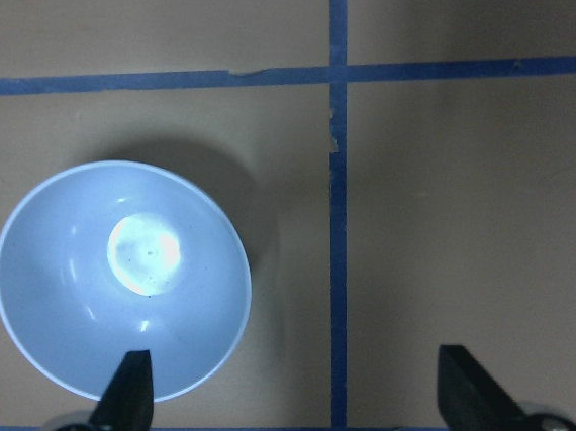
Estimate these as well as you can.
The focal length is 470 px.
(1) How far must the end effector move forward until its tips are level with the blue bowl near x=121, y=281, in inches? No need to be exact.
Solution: 5 in.
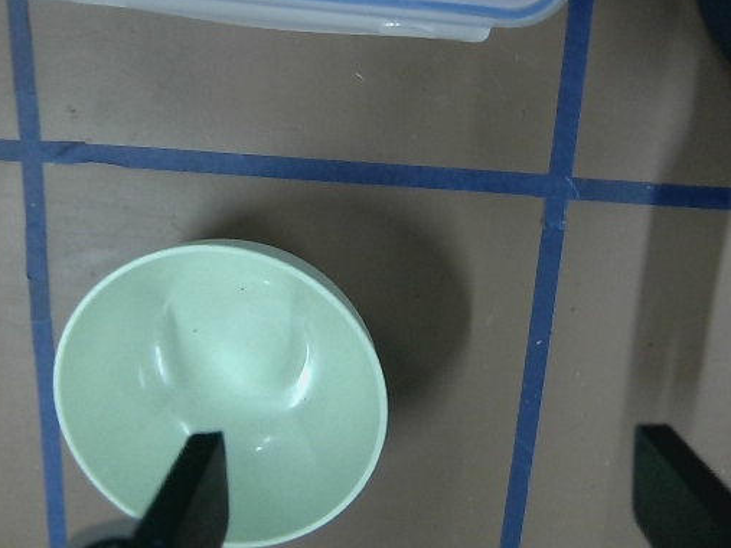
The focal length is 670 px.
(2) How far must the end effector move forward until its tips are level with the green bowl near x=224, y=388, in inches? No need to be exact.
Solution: 6 in.
